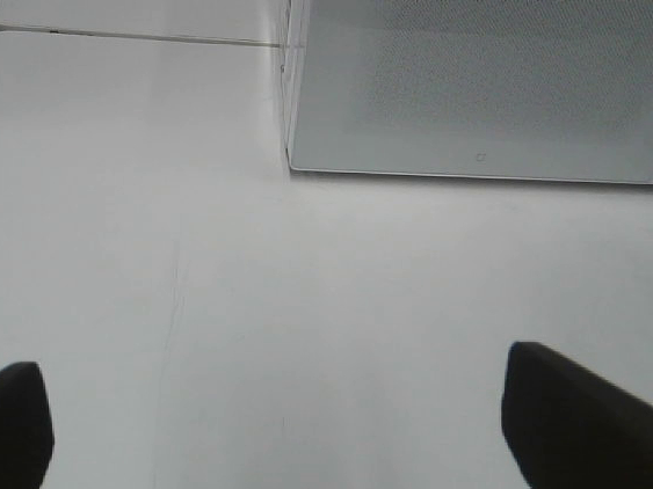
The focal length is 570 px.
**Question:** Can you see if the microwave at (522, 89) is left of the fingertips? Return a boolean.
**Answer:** false

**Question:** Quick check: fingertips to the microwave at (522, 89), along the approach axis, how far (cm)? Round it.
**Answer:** approximately 39 centimeters

